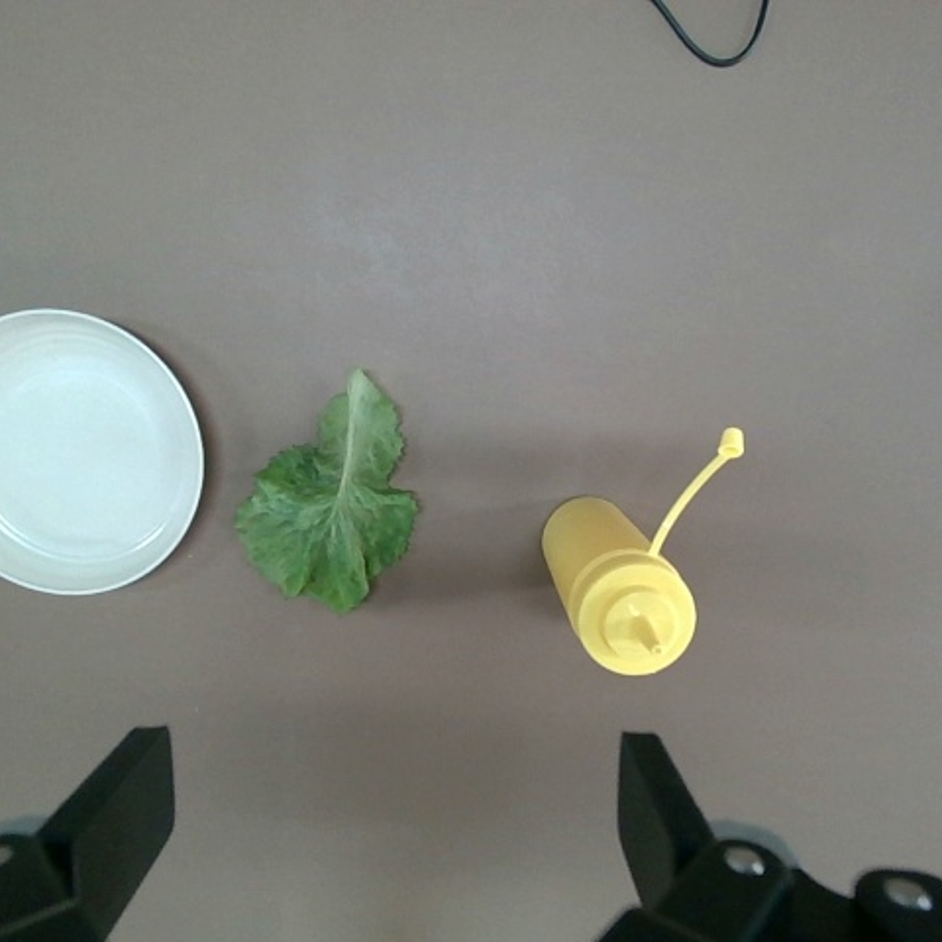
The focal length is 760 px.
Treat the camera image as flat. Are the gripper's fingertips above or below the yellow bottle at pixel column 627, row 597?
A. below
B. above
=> A. below
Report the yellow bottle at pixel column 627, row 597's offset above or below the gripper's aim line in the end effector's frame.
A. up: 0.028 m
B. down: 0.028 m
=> B. down: 0.028 m
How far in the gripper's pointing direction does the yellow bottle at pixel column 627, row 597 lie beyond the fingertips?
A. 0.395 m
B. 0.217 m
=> B. 0.217 m
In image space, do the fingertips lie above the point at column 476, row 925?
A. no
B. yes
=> B. yes
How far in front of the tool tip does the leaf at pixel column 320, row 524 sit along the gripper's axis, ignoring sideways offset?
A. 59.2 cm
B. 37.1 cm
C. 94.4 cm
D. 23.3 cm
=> B. 37.1 cm
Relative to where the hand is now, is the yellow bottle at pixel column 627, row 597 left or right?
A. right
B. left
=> A. right
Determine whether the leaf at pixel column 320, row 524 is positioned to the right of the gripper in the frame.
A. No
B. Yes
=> A. No
